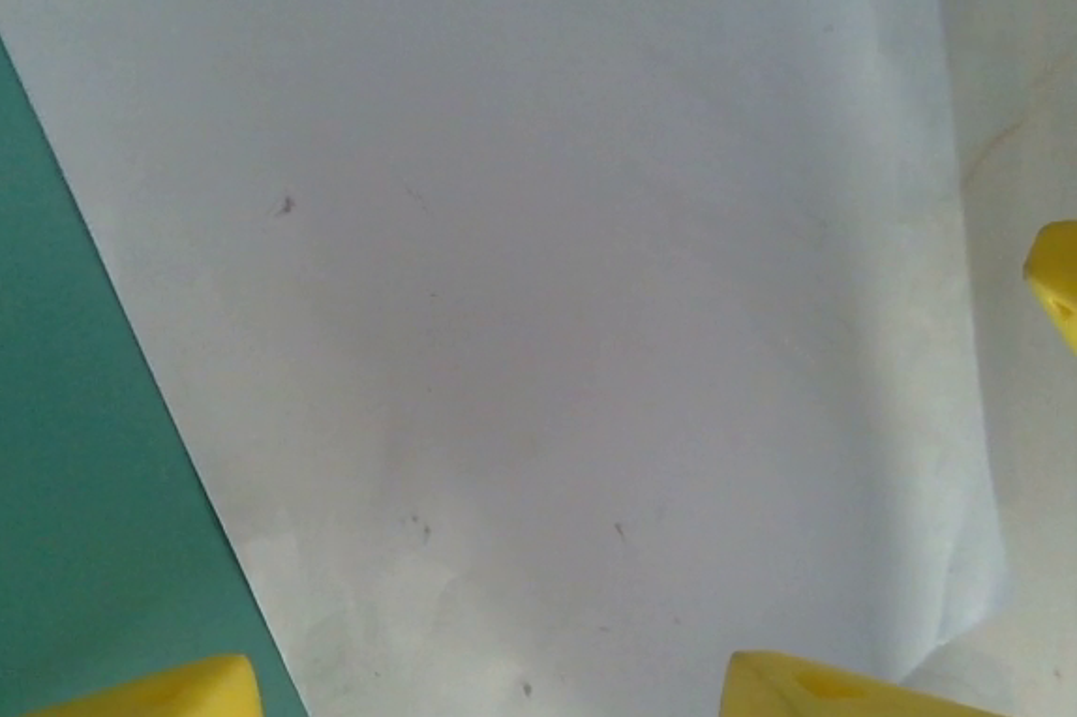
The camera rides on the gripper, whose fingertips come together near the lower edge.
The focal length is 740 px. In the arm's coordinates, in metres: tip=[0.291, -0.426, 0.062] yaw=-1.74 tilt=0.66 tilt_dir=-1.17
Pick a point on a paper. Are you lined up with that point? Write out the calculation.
Paper: pixel (545, 289)
Where the gripper would land if lowered straight down: (366, 602)
Gap right in the image ≈ 0.037 m
Gap up in the image ≈ 0.053 m
Image right, in the arm's axes = (cos(yaw), sin(yaw)) = (cos(-1.74), sin(-1.74)) = (-0.168, -0.986)
Image up, in the arm's axes = (-sin(yaw), cos(yaw)) = (0.986, -0.168)
Move = gap right × image right + gap up × image up = 0.037 × (-0.168, -0.986) + 0.053 × (0.986, -0.168) = (0.046, -0.045) m
Goal = tip + move = (0.291, -0.426) + (0.046, -0.045) = (0.337, -0.471) m
Length of the move = √(0.046² + (-0.045)²) = 0.064 m
Lined up (within 0.02 m)? 0.064 ≥ 0.02, so no
